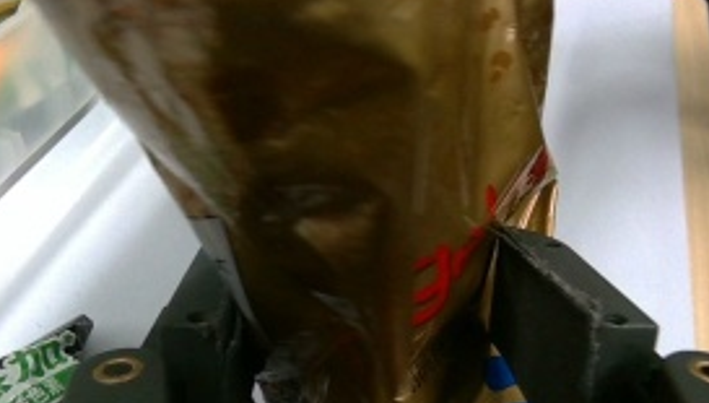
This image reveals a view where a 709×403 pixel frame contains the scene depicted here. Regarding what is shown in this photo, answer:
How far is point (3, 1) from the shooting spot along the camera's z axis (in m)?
0.158

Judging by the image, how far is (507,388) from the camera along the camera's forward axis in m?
0.087

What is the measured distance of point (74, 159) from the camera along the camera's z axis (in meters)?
0.190

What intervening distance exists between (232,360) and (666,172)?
22.0 cm

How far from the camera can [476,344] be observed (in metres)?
0.089

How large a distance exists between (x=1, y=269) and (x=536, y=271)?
15.0 centimetres

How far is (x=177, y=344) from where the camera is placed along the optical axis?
0.221 feet

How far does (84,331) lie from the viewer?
0.116 metres

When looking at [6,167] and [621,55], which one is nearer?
[6,167]

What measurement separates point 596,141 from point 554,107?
0.024m

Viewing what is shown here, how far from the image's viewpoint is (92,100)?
0.210 metres

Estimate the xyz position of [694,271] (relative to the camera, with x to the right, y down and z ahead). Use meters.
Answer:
(0.131, 0.027, 0.221)

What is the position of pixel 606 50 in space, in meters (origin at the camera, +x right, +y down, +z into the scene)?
(0.126, -0.075, 0.292)

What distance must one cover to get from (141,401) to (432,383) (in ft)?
0.136

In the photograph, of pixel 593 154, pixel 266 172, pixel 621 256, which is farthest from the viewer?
pixel 593 154

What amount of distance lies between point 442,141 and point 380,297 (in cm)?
1.9

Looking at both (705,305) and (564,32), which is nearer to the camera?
(705,305)

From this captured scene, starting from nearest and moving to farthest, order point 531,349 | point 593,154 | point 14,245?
point 531,349 → point 14,245 → point 593,154

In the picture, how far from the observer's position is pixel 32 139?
0.177 meters

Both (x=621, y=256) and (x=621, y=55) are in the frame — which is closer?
(x=621, y=256)

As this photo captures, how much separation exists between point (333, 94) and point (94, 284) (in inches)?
5.30

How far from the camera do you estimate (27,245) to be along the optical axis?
164mm

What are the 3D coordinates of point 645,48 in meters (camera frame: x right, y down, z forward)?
(0.149, -0.078, 0.300)
